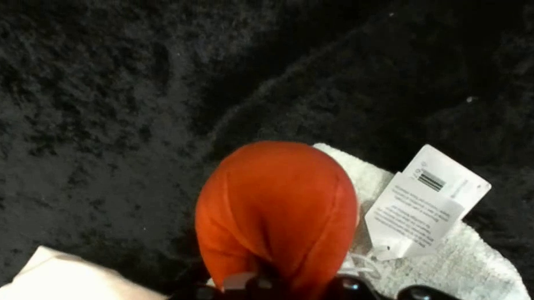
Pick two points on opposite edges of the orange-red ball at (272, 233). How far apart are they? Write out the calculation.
Real size ≈ 5.6 cm
Edges: (196, 209), (345, 257)
Size in the image = √((345 - 196)² + (257 - 209)²) = 157 px
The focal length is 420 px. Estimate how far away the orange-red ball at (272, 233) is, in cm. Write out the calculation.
Depth = focal length · real size / size in the image = 420 · 5.6 / 157 = 15.0 cm
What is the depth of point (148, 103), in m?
0.208
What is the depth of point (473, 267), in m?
0.188
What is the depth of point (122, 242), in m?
0.236
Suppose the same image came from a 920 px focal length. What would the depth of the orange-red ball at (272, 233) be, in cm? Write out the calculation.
Depth = focal length · real size / size in the image = 920 · 5.6 / 157 = 32.8 cm
